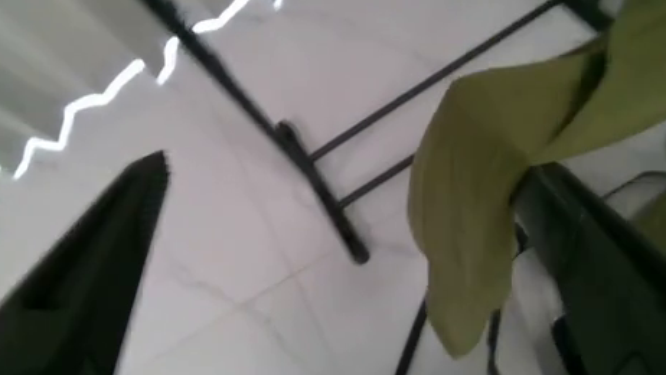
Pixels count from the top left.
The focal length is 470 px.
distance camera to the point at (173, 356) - 41.8 inches
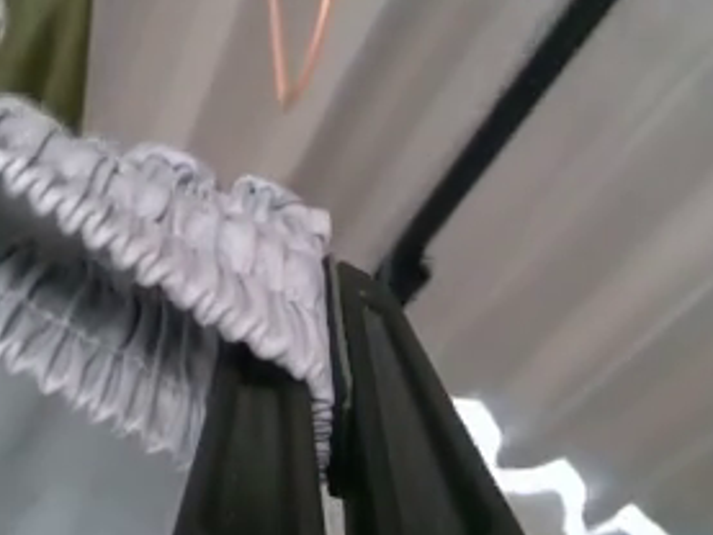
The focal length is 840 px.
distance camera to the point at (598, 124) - 46.4 inches
